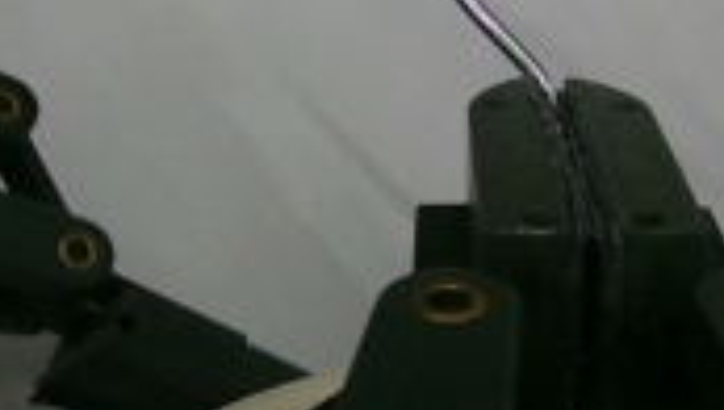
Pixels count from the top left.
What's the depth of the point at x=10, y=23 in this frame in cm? 18.8 cm
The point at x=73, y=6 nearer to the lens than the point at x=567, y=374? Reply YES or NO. NO
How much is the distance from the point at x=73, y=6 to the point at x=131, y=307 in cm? 10.3 cm
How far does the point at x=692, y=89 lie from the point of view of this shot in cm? 16.3 cm
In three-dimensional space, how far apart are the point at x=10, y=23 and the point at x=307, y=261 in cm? 8.2 cm
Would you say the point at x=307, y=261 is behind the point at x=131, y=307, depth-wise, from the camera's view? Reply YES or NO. YES
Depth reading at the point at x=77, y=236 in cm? 10.8 cm
